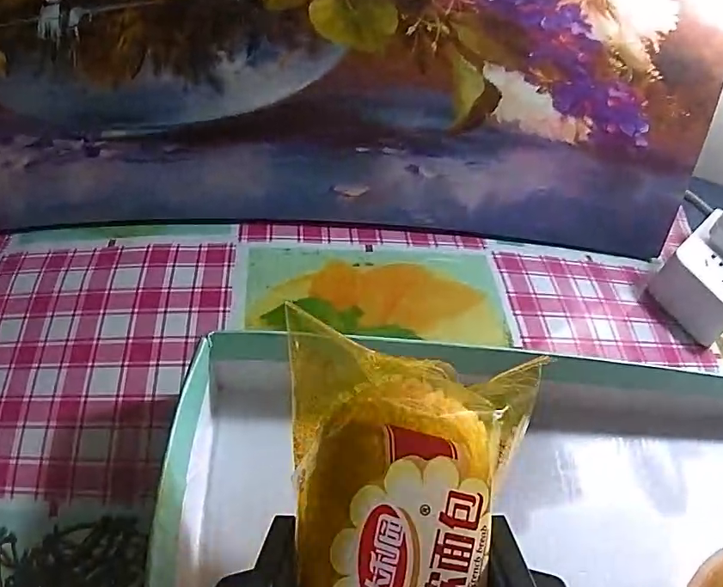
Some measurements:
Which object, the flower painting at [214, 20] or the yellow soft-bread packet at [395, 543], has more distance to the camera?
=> The flower painting
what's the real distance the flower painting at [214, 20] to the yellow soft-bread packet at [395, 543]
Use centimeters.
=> ~20.6 cm
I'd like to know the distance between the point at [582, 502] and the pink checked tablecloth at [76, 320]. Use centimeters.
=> ~21.6 cm
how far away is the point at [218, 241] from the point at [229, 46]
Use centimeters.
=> ~9.0 cm
